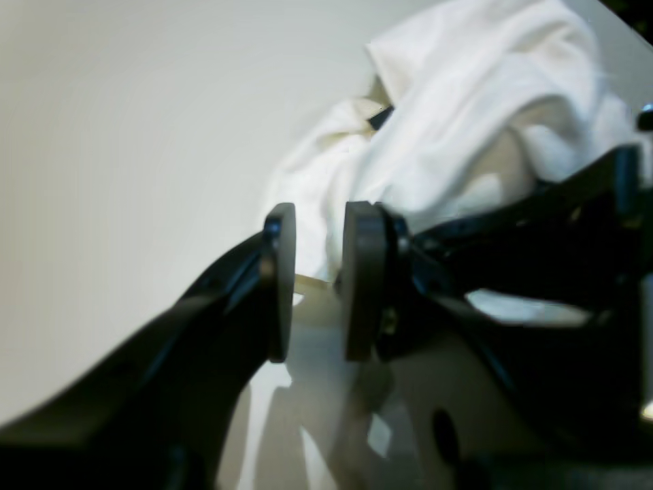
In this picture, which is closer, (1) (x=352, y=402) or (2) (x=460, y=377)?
(2) (x=460, y=377)

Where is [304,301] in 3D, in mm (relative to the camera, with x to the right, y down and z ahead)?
(-12, 32, 208)

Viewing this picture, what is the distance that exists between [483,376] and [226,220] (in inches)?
7.48

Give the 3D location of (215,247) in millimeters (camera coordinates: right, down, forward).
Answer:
(-64, 1, 216)

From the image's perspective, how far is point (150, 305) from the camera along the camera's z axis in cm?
19.1

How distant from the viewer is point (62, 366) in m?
0.17

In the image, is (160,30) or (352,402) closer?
(352,402)

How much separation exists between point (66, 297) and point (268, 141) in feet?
0.51

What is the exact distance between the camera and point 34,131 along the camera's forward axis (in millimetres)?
226

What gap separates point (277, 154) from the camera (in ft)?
0.85

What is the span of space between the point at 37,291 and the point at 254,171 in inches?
5.30

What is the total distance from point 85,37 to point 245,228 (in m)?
0.20

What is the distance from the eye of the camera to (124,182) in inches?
8.76

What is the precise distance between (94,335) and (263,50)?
249 mm

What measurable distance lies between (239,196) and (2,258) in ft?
0.41

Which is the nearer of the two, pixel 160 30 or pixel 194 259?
pixel 194 259

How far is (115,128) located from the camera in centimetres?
24.0

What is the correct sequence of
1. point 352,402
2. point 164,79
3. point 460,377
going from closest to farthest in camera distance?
point 460,377 → point 352,402 → point 164,79

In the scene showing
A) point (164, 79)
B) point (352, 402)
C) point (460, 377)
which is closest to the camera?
point (460, 377)

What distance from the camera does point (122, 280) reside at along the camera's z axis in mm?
194

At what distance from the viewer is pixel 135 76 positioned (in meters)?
0.27

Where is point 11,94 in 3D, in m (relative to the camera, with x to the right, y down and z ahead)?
(-0.197, -0.095, 0.234)

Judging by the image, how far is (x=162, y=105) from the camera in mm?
257
